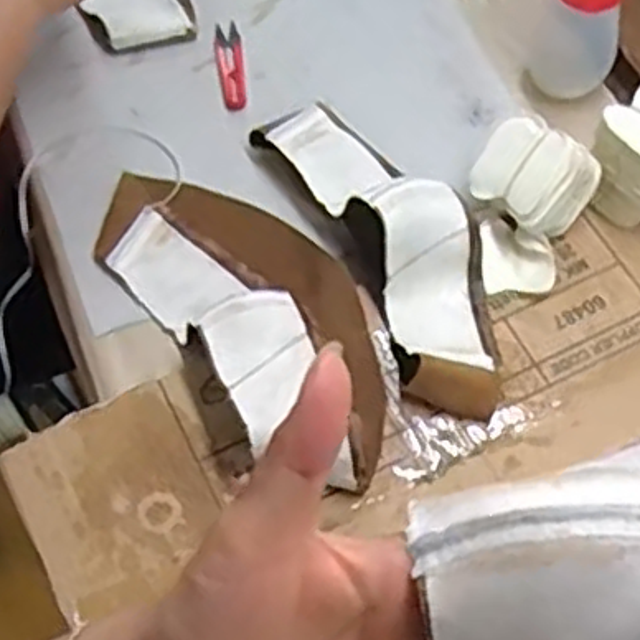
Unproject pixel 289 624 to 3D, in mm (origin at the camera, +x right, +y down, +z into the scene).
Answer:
(-9, 85, 259)

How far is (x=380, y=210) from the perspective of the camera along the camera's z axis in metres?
0.689

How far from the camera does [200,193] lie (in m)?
0.781

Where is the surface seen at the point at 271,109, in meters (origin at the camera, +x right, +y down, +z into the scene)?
(-0.042, -0.180, 0.825)

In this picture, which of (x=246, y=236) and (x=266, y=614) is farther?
(x=246, y=236)

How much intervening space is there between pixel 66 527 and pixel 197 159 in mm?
330

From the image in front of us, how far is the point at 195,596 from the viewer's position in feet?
0.834

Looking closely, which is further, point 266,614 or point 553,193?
point 553,193

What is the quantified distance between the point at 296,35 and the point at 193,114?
0.125 m

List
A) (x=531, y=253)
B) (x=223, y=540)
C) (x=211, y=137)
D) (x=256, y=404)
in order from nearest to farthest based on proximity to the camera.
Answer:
1. (x=223, y=540)
2. (x=256, y=404)
3. (x=531, y=253)
4. (x=211, y=137)

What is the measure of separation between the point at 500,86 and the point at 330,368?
0.648 meters

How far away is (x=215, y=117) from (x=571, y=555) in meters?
0.641

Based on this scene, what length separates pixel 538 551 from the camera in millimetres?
243

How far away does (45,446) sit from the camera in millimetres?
665

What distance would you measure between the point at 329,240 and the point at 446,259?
0.324ft

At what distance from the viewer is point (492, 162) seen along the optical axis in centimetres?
72.9

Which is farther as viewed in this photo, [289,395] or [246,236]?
[246,236]

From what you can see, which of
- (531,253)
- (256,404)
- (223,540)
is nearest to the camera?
(223,540)

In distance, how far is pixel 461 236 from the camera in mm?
718

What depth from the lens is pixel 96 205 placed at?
0.763m

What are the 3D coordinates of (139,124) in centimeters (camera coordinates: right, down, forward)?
(-15.6, -16.8, 82.6)

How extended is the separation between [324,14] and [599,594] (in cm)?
72.2

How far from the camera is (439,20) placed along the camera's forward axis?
0.862m
